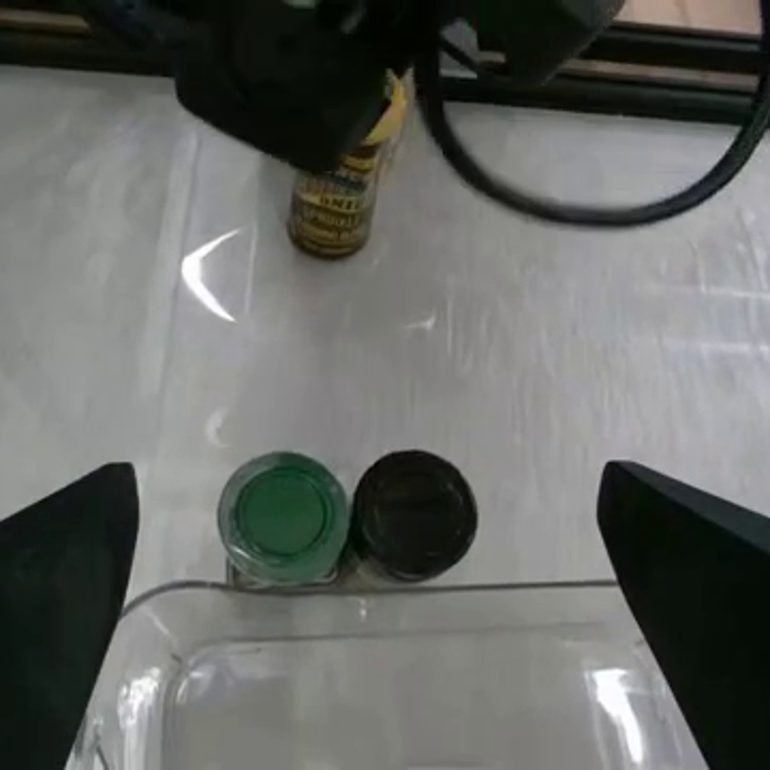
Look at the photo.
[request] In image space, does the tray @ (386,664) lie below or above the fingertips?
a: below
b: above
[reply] a
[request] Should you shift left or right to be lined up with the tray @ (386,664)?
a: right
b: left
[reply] a
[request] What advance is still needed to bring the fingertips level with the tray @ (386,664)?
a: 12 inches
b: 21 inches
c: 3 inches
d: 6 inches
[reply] d
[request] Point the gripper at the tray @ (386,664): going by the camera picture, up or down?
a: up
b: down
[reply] b
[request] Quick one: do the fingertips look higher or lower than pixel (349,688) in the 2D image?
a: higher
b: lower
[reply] a
